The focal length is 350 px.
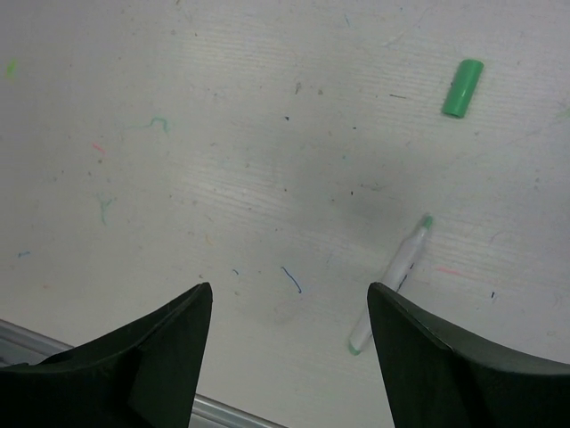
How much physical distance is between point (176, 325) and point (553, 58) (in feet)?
0.75

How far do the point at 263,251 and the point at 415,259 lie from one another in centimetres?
10.8

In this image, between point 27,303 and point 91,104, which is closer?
point 91,104

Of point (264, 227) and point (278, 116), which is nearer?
point (278, 116)

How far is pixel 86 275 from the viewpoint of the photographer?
0.31m

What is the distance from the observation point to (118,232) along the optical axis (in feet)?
0.95

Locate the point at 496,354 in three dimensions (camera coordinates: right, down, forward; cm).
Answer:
(4.2, 2.7, 7.0)

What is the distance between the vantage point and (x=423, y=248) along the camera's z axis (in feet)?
0.76

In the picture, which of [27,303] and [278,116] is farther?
[27,303]

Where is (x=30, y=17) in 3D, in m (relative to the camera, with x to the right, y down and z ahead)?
(-0.198, -0.153, 0.262)

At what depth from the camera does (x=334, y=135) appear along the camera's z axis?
22.8 centimetres

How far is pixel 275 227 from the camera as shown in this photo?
0.834 feet

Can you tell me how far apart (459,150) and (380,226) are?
0.07 m

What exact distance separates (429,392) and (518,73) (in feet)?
0.63

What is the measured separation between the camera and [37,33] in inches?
10.40

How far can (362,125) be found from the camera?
222 millimetres

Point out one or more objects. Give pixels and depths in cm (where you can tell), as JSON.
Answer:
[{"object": "green-tipped white pen", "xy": [392, 283]}, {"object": "green pen cap", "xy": [463, 87], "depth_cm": 19.7}]

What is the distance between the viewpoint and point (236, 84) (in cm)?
23.6
